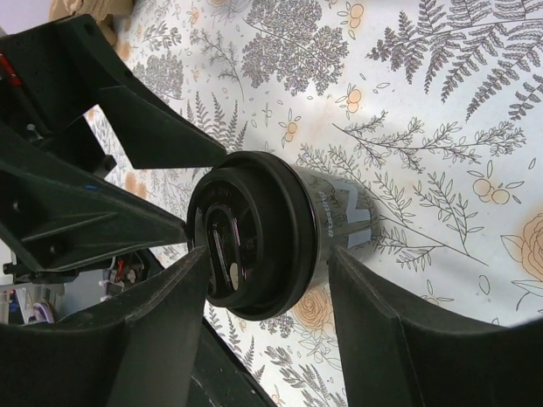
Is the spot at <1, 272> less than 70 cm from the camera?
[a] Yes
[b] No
a
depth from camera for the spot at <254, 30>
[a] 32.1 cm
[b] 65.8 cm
a
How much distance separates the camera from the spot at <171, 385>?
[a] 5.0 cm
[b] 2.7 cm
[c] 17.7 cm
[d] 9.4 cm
d
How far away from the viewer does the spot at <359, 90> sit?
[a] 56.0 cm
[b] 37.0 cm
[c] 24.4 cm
c
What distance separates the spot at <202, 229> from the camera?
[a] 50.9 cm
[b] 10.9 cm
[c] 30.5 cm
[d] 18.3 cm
d
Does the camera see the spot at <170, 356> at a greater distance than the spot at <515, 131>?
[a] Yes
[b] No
b
